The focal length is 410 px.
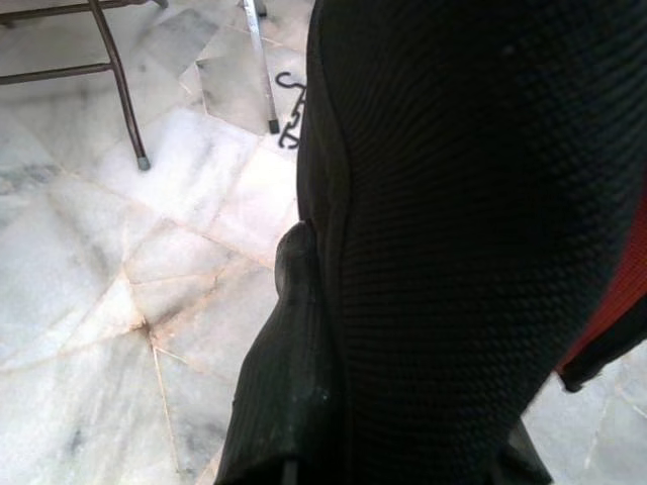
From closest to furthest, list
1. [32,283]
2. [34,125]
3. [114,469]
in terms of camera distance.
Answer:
1. [114,469]
2. [32,283]
3. [34,125]

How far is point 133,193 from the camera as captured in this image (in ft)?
2.907

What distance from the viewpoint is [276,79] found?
39.61 inches

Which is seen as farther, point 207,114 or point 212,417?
point 207,114

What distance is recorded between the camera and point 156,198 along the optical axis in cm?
87.8

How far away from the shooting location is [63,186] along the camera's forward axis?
903 mm

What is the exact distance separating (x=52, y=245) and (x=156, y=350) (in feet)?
1.123

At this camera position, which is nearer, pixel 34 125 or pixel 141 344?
pixel 141 344

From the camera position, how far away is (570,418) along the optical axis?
683mm

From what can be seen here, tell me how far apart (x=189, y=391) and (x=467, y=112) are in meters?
0.756

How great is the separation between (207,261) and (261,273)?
114 mm

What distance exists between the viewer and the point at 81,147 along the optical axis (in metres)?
0.944

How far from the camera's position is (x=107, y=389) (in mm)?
728

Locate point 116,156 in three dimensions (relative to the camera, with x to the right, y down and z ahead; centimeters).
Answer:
(-48.0, -20.3, 92.8)

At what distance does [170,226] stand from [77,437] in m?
0.415

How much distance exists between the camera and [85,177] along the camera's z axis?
2.986ft

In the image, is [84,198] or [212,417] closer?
[212,417]

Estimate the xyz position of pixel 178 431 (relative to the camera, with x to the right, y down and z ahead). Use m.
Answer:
(-0.250, 0.321, 0.688)

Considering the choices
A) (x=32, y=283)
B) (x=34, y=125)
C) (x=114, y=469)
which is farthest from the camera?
(x=34, y=125)

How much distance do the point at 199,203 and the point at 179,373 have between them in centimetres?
35.0

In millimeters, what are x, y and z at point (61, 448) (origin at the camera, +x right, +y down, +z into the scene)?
(-453, 350, 690)

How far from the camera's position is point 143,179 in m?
0.898

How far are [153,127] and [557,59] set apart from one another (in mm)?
1028
